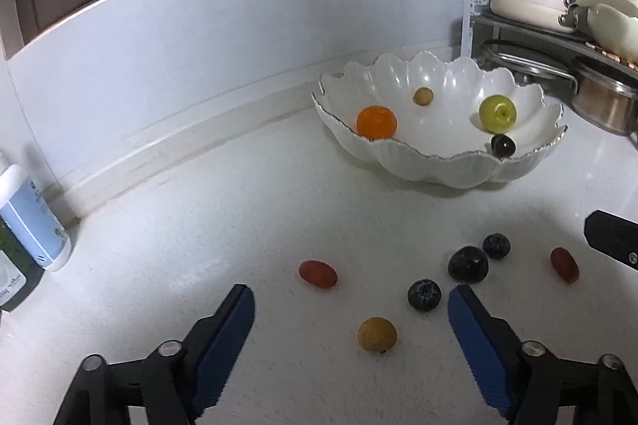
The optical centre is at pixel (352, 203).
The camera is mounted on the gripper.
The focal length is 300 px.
Relative to the camera, where is the blueberry? Axes are x right, y down, z forward; units are meters.
Answer: (0.047, 0.057, 0.186)
